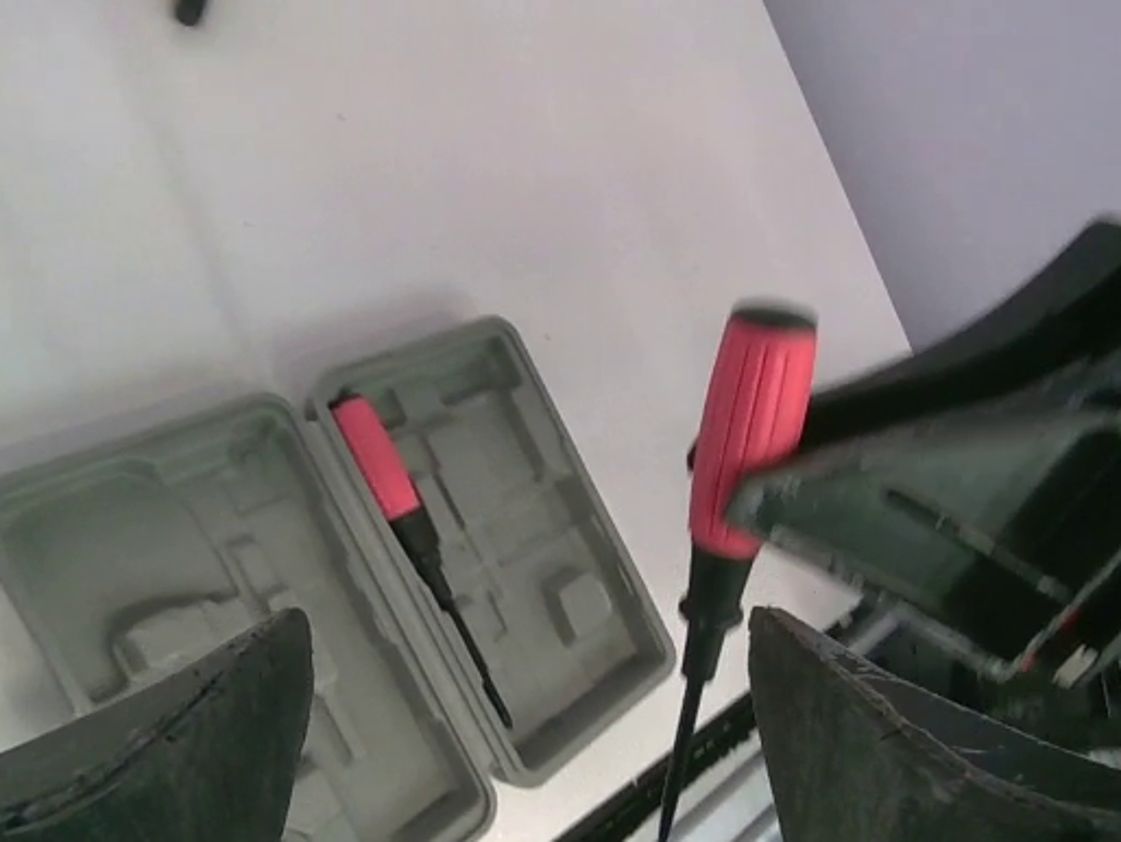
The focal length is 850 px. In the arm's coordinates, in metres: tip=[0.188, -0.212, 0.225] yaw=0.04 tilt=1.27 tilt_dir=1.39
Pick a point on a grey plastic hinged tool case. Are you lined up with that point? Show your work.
Grey plastic hinged tool case: pixel (162, 524)
Where the gripper would land if lowered vertically: (195, 727)
Error right in the picture ≈ -0.022 m
Error up in the picture ≈ 0.074 m
Picture right, in the arm's axes = (cos(yaw), sin(yaw)) = (cos(0.04), sin(0.04)) = (0.999, 0.040)
Picture up, in the arm's axes = (-sin(yaw), cos(yaw)) = (-0.040, 0.999)
Move = error right * picture right + error up * picture up = -0.022 * (0.999, 0.040) + 0.074 * (-0.040, 0.999) = (-0.025, 0.073) m
Target = tip + move = (0.188, -0.212) + (-0.025, 0.073) = (0.163, -0.139) m
Length of the move = sqrt((-0.025)^2 + 0.073^2) = 0.077 m
Lined up (within 0.02 m)? 0.077 >= 0.02, so no
